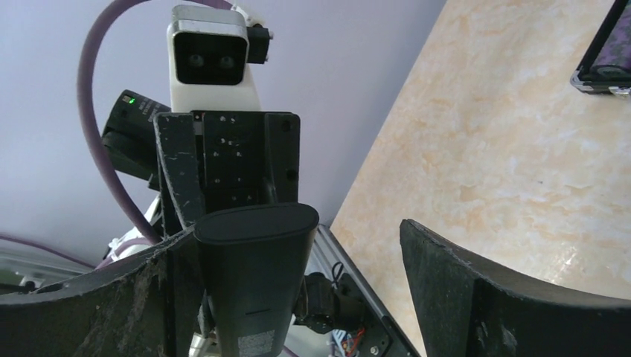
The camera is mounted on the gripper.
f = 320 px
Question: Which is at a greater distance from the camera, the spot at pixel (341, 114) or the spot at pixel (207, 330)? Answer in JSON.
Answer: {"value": "spot at pixel (341, 114)"}

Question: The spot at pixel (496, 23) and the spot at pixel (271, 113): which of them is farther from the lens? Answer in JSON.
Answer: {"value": "spot at pixel (496, 23)"}

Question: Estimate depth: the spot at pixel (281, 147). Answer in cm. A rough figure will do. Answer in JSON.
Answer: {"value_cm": 20}

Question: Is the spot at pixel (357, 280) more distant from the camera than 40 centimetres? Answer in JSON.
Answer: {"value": true}

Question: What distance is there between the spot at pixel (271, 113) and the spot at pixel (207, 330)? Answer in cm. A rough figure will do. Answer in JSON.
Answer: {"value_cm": 13}

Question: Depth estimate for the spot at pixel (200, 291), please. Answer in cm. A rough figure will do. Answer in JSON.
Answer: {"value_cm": 13}

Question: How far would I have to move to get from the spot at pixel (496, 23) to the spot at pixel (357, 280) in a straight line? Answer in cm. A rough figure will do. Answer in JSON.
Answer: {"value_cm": 54}

